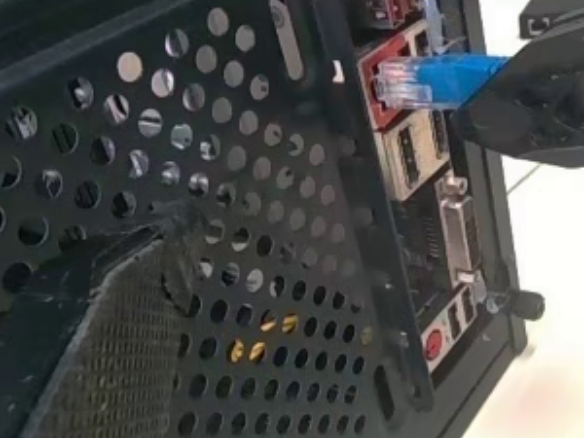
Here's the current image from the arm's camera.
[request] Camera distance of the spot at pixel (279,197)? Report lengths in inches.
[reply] 6.7
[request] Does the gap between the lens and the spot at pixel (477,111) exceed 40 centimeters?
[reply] No
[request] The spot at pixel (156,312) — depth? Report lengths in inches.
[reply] 3.7
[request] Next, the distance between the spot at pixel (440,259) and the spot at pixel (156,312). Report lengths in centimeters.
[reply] 14.7
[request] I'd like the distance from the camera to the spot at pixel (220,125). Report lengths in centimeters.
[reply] 15.6
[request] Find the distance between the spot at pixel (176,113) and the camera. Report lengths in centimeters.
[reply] 14.7
